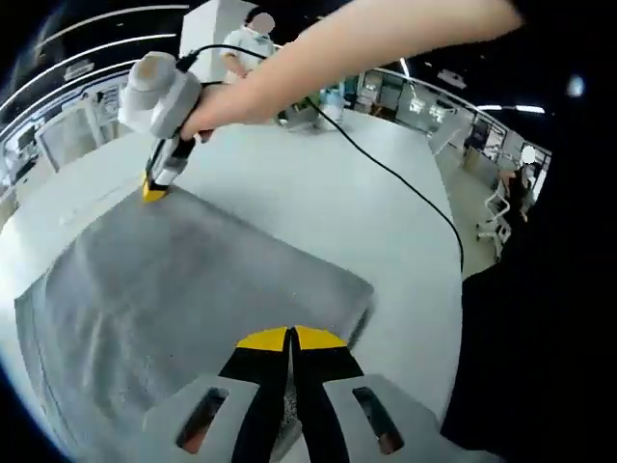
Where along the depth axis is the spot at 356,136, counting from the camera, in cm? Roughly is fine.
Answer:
About 65 centimetres.
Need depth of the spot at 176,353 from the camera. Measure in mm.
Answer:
Close to 115 millimetres.
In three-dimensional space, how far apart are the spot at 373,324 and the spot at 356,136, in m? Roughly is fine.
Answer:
0.66 metres or so.
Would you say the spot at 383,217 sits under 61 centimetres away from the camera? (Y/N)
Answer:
Y
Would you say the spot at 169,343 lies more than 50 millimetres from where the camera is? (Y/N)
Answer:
Y
